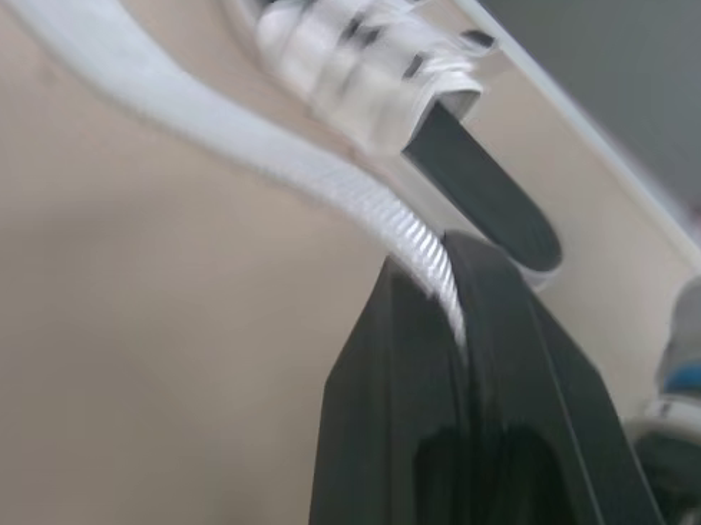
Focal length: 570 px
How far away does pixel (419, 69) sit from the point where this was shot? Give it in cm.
Close to 28.9 centimeters.

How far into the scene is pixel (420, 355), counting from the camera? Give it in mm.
Approximately 64 millimeters.

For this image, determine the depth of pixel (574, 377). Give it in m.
Somewhere near 0.063 meters.

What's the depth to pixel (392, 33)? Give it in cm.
That's 29.0 centimeters.

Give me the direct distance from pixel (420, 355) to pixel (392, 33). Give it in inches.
Just about 10.3 inches.

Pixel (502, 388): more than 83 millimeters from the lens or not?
no

